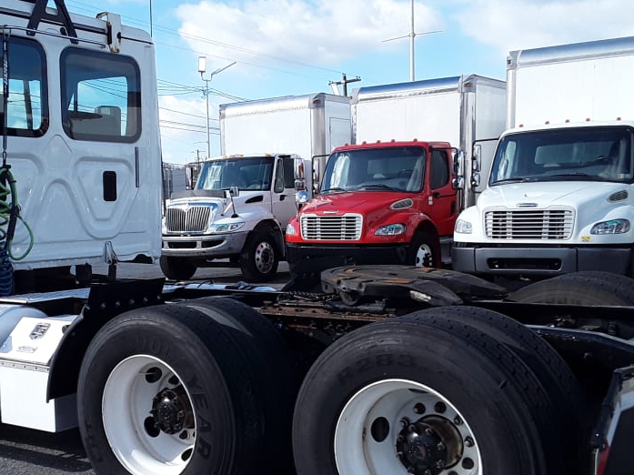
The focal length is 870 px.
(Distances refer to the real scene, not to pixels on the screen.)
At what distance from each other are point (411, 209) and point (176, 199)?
191 inches

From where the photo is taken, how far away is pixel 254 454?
155 inches

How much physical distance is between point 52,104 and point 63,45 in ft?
1.41

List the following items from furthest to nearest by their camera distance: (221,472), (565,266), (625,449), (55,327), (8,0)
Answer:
(565,266), (8,0), (55,327), (221,472), (625,449)

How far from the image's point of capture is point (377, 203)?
1358cm

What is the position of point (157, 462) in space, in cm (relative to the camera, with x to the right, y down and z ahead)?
(-79, 113, 426)

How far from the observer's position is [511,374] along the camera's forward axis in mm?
3227

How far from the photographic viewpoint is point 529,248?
1124 cm

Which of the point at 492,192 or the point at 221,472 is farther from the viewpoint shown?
the point at 492,192

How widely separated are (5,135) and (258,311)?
2387 millimetres

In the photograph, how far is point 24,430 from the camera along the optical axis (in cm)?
589

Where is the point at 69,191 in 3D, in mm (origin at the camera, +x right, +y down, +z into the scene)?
(-1750, -328, 6064)

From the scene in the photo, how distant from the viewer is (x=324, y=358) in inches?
144

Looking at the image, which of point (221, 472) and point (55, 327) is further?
point (55, 327)

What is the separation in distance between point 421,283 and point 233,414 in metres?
1.29

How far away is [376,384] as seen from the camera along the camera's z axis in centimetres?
348

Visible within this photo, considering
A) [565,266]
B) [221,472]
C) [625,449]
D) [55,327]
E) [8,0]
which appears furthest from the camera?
[565,266]

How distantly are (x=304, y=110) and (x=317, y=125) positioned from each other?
43 cm

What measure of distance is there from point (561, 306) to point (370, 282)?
38.9 inches

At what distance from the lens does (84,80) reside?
244 inches

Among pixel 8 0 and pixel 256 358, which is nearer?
pixel 256 358

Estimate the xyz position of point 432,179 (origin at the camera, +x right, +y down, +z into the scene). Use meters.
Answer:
(1.84, -0.92, 14.34)

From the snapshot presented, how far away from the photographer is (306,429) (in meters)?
3.63
